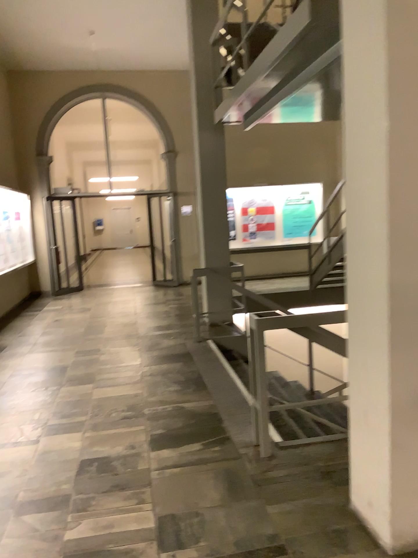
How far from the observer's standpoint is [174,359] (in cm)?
499

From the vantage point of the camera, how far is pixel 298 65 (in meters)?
3.46

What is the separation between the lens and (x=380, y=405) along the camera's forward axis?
209 cm

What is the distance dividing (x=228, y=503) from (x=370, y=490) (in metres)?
0.75

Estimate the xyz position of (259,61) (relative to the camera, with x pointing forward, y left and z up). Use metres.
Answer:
(3.76, -0.41, 1.72)

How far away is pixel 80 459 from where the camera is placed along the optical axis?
9.87 feet

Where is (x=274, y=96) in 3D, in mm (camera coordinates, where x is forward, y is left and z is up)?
(4227, -605, 1614)

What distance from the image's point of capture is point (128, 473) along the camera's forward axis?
9.27 feet

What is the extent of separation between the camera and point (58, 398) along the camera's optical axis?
161 inches

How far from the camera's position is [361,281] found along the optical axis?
208 centimetres

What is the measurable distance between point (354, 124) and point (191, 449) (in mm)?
2244

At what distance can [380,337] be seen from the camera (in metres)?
2.08

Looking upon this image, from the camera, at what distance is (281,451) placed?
298 centimetres

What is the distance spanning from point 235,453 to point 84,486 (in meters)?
0.94

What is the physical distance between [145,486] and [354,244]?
1808 millimetres

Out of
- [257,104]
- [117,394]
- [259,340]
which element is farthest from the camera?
[257,104]

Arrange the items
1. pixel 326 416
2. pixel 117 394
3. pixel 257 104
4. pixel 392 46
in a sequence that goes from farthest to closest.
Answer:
pixel 257 104 > pixel 117 394 > pixel 326 416 > pixel 392 46

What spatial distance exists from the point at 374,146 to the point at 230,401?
2519 millimetres

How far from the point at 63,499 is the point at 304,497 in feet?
4.39

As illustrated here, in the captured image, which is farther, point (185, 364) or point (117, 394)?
point (185, 364)

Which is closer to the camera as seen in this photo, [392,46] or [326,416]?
[392,46]

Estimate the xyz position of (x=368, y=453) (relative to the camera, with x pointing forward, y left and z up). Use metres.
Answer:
(2.16, -0.74, -0.84)
